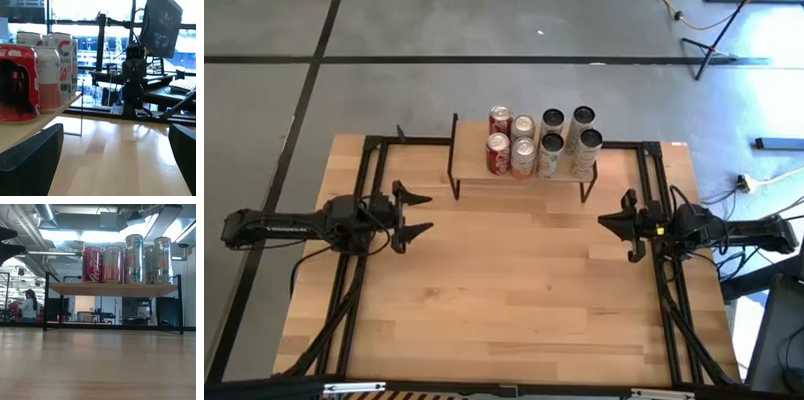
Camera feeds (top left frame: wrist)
Operator: How far from the camera would you say the spot at pixel x=111, y=125 is in centimetres? Round it. Number only.
Robot: 67
Operator: Let me know the depth of the cans @ x=15, y=81. [centimetres] Round it. Number only.
Robot: 25
Operator: How far does the spot at pixel x=160, y=10 lie from the point of view of this shot in centimetres? Round it. Number only.
Robot: 106
Operator: Depth check: is the spot at pixel x=158, y=78 in front of the spot at pixel x=16, y=24 from the camera's point of view? Yes or no?
Robot: Yes.
Operator: How far away does the spot at pixel x=29, y=68 sit from the point where this was shot in centimetres? Round it. Number only.
Robot: 26
